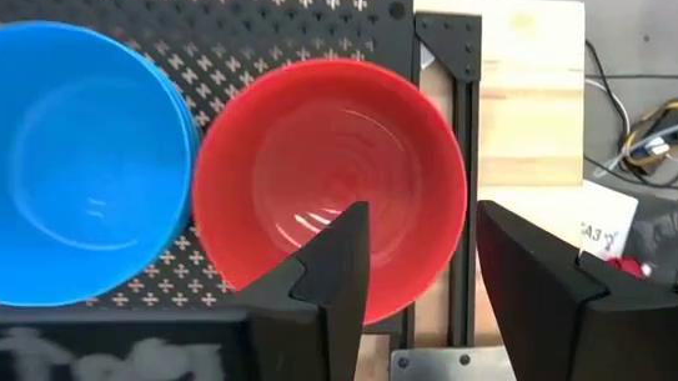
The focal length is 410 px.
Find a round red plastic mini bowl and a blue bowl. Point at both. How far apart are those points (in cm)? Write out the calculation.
Round red plastic mini bowl: pixel (330, 138), depth ≈ 21.8 cm
Blue bowl: pixel (100, 143), depth ≈ 20.8 cm
Gap in the image plane ≈ 11.8 cm
Depth gap = 21.8 - 20.8 = 1.0 cm
Total distance = sqrt(gap in the image plane^2 + depth gap^2) = sqrt(11.8^2 + 1.0^2) = 11.8 cm
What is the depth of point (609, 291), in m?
0.061
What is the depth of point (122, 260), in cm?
18.3
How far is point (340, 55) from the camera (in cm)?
23.8
